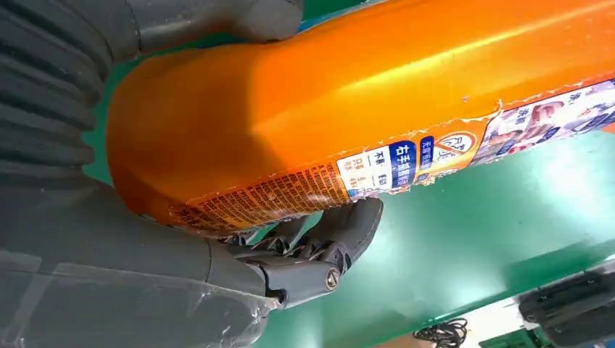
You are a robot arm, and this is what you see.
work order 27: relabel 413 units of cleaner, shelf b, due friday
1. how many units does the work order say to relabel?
413 units
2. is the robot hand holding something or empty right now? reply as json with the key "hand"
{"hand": "holding something"}
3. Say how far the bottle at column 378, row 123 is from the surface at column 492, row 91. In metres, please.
0.035 metres.
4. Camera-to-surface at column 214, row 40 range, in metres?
0.127 metres.
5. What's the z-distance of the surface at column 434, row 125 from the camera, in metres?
0.096 metres.
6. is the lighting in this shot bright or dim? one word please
bright
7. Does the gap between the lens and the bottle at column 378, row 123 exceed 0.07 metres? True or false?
True.
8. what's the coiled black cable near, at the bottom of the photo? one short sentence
it's next to the edge of the green surface.
